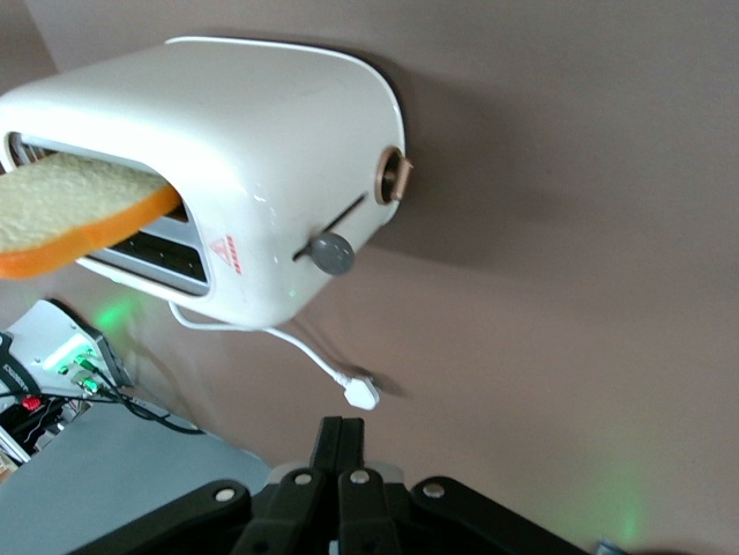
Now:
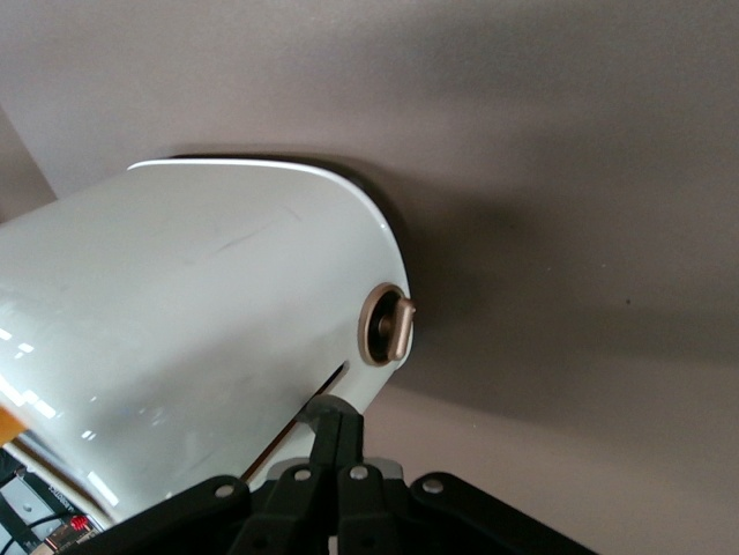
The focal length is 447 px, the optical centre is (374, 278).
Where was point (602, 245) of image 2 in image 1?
[538, 129]
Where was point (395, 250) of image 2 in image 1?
[400, 123]
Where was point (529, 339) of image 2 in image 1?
[482, 200]
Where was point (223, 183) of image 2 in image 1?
[279, 57]
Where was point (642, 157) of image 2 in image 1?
[569, 70]
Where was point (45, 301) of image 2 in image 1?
[194, 109]
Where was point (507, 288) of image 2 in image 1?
[473, 160]
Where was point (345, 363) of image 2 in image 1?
[365, 193]
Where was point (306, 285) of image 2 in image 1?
[352, 130]
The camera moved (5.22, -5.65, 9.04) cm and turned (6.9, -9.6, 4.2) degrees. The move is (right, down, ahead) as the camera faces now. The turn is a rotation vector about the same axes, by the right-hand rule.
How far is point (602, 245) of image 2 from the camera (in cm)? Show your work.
Match in image 1: (538, 129)
Lens distortion: small
Corrected for the turn = (538, 129) rotated by (-6.9, 9.6, -4.2) degrees = (611, 163)
Shift in y = 163 - 245 = -82 px
Pixels from centre = 163 - 278 = -115 px
Depth = (focal length · move down - pixels from centre · move ahead) / shift = (447 · (-5.65) - (-115) · 9.04) / (-82) = (-2525.55 - (-1039.6)) / (-82) = -1485.95 / (-82) = 18.1 cm
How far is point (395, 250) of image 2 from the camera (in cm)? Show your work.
Match in image 1: (400, 123)
Lens distortion: small
Corrected for the turn = (400, 123) rotated by (-6.9, 9.6, -4.2) degrees = (465, 174)
Shift in y = 174 - 250 = -76 px
Pixels from centre = 174 - 278 = -104 px
Depth = (focal length · move down - pixels from centre · move ahead) / shift = (447 · (-5.65) - (-104) · 9.04) / (-76) = (-2525.55 - (-940.16)) / (-76) = -1585.39 / (-76) = 20.9 cm
